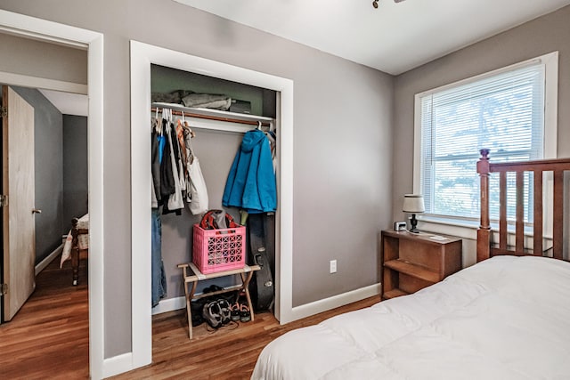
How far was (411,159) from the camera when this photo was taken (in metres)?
2.81

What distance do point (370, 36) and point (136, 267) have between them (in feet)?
7.96

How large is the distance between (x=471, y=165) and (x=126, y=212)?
106 inches

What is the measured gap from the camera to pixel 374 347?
975 mm

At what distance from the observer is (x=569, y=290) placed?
52.3 inches

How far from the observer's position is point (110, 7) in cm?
163

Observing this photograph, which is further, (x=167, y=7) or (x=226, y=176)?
(x=226, y=176)

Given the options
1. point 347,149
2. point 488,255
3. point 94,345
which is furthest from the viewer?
point 347,149

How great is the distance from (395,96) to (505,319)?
7.94ft

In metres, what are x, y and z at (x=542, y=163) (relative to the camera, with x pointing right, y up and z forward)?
(1.70, 0.18, 1.81)

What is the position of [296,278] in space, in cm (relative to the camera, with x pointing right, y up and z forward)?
(10, -78, 240)

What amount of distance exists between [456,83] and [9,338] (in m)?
4.14

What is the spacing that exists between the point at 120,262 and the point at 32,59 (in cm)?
158

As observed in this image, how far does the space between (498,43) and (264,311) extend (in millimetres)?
2969

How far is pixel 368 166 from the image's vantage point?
281cm

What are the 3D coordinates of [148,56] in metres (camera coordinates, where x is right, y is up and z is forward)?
(-0.87, 0.85, 1.74)

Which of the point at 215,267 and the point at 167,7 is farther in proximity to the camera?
the point at 215,267

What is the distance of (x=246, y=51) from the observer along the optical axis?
2096 millimetres

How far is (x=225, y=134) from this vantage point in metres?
2.72

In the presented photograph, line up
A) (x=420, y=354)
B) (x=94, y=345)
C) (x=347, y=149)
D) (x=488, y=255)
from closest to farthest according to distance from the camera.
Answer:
(x=420, y=354)
(x=94, y=345)
(x=488, y=255)
(x=347, y=149)

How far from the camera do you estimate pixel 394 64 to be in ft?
8.89

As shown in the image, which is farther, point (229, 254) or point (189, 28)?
point (229, 254)

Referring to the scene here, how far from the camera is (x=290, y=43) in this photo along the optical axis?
7.52ft
